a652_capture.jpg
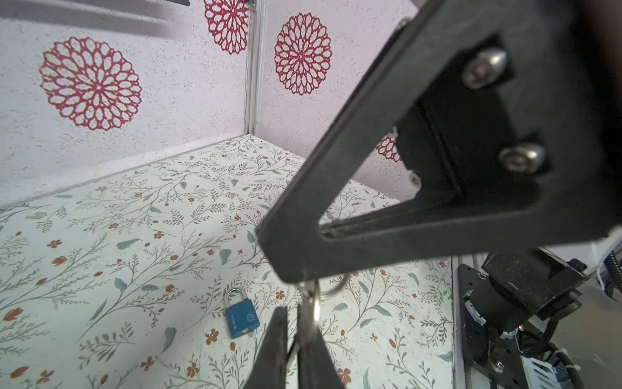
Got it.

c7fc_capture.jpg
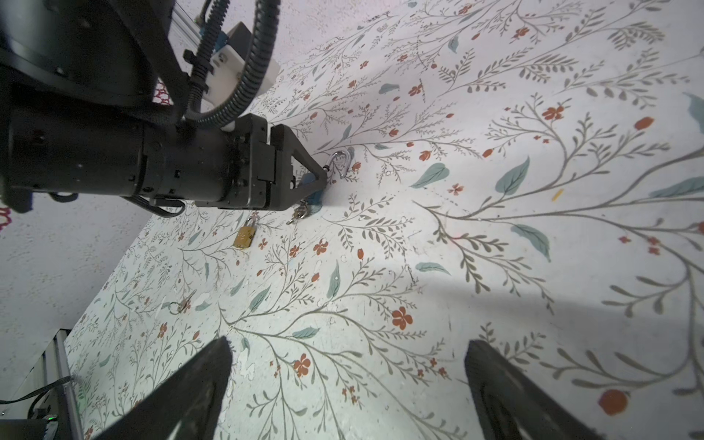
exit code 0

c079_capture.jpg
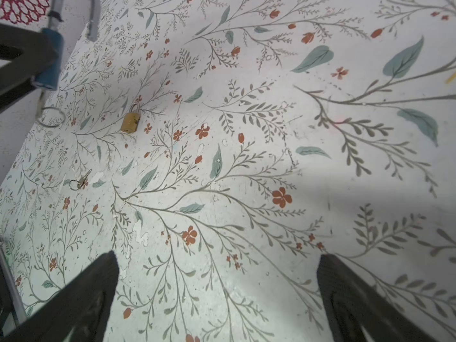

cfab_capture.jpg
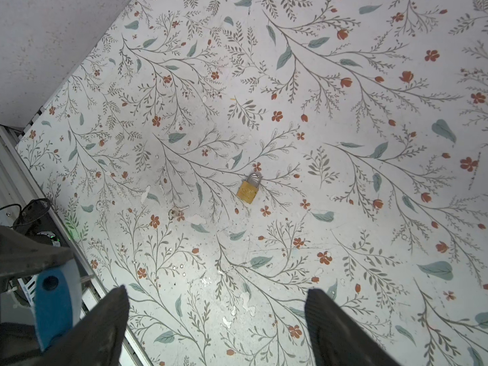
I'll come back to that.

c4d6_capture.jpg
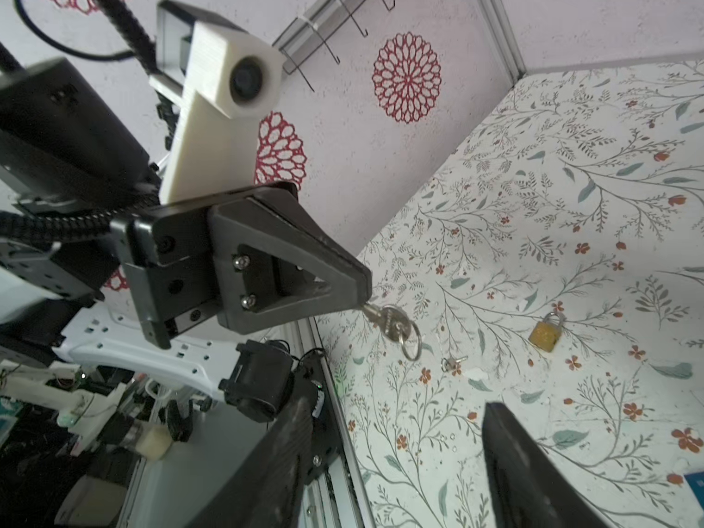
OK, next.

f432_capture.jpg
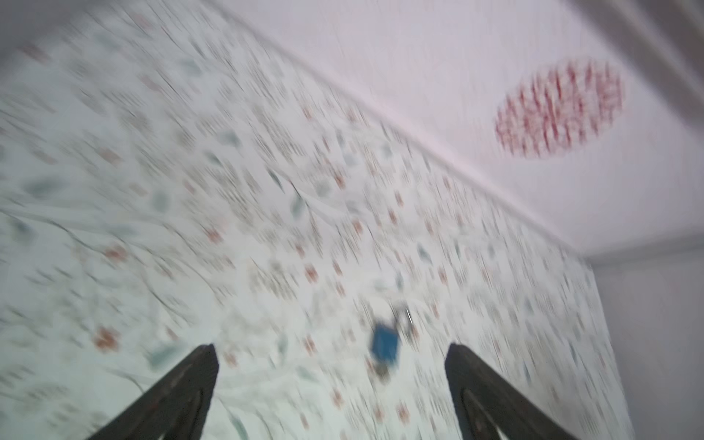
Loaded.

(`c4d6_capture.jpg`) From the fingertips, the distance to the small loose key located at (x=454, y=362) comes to 326 mm.
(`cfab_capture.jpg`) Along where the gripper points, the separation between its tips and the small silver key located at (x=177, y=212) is 231 mm.
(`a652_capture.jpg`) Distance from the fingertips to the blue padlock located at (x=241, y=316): 230 mm.
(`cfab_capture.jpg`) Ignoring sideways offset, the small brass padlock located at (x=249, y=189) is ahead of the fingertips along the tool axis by 218 mm.
